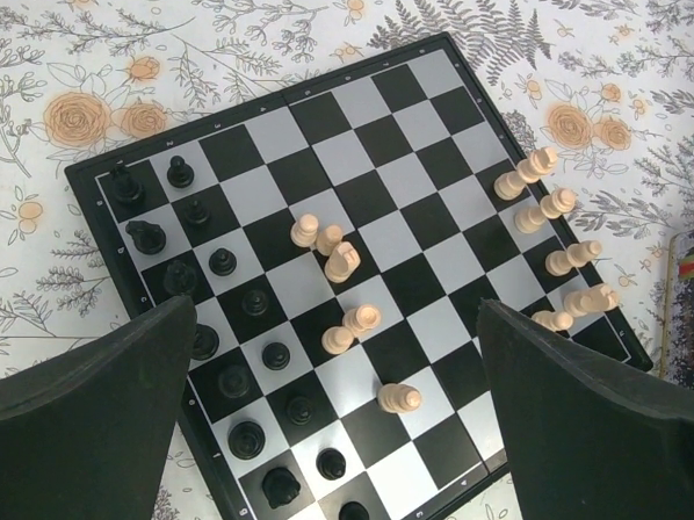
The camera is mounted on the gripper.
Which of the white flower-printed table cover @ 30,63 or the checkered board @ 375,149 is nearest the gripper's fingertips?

the checkered board

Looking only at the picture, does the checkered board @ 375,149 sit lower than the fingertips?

no

